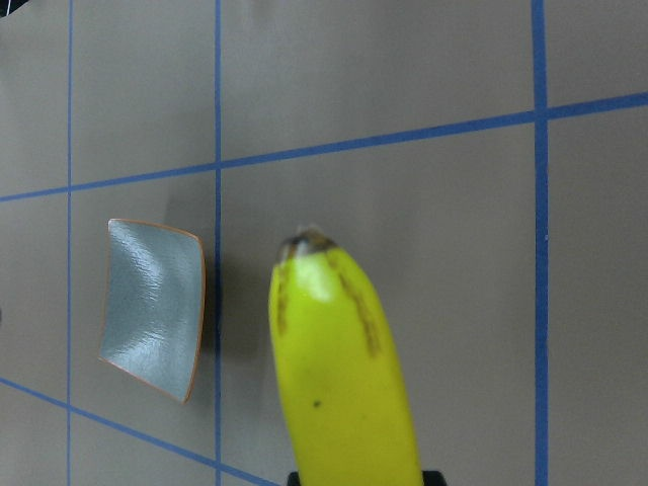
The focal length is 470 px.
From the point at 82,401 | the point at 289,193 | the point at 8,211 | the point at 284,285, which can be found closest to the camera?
the point at 284,285

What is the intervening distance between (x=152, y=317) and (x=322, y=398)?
549 millimetres

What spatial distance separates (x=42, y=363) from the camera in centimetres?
93.3

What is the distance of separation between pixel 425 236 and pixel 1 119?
41.45 inches

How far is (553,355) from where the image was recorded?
0.389 meters

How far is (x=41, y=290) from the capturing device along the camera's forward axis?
36.73 inches

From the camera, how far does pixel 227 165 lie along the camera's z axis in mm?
618

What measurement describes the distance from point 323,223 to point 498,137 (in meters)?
0.205

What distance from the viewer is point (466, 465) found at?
431mm

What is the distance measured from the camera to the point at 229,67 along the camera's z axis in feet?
2.020

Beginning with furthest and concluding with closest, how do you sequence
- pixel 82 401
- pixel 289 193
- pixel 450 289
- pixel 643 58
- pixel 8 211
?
1. pixel 8 211
2. pixel 82 401
3. pixel 289 193
4. pixel 450 289
5. pixel 643 58

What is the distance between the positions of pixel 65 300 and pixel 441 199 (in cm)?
75.0

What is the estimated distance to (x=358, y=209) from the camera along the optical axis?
49.9cm

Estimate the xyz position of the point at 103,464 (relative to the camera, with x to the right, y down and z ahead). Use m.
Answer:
(-0.376, 0.380, 0.794)

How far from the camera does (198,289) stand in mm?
563

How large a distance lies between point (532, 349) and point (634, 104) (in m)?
0.210

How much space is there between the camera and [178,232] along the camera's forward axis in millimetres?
580

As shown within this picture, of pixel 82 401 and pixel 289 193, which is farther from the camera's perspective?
pixel 82 401

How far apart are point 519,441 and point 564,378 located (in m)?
0.070

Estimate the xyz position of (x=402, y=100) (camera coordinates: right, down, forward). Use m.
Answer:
(0.078, -0.141, 0.470)

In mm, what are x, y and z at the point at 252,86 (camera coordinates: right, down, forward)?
(-91, -196, 591)

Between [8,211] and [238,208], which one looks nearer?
[238,208]

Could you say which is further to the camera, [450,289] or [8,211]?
[8,211]
